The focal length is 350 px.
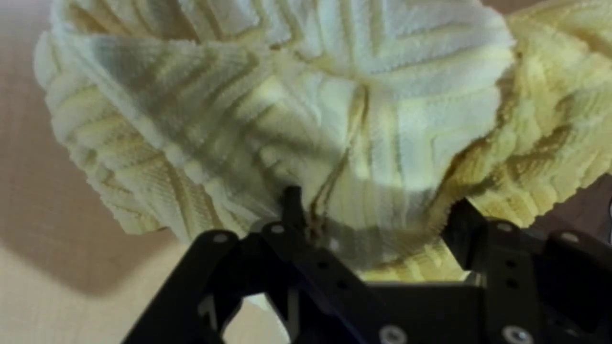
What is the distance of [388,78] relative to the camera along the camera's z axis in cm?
13.8

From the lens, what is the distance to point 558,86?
137mm

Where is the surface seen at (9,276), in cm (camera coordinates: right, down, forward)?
(-16.6, 5.7, 19.5)

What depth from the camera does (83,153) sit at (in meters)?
0.143

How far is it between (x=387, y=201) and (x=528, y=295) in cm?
6.5

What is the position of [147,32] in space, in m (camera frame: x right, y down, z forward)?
(-0.063, -0.055, 0.137)

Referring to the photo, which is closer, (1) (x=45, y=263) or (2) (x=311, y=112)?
(2) (x=311, y=112)

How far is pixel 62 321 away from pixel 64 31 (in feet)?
0.557

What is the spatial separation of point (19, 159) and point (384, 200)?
0.581 feet

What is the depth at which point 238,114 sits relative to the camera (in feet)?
0.452

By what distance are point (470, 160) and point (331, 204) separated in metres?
0.059

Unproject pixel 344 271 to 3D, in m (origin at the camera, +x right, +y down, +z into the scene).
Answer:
(0.010, 0.026, 0.092)

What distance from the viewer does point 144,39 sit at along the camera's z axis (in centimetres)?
12.7

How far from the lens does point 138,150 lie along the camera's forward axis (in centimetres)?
14.1

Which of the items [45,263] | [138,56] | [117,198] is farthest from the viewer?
[45,263]

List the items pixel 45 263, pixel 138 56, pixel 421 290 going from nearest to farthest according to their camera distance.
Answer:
pixel 421 290
pixel 138 56
pixel 45 263

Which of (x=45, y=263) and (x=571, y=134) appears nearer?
(x=571, y=134)

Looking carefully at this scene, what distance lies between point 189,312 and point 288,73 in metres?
0.093

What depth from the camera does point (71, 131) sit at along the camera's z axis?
0.140 m

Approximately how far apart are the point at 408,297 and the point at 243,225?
7.8cm

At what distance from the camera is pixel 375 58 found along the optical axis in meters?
0.140

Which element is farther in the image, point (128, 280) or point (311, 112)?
point (128, 280)

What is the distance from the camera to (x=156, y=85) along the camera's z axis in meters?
0.130
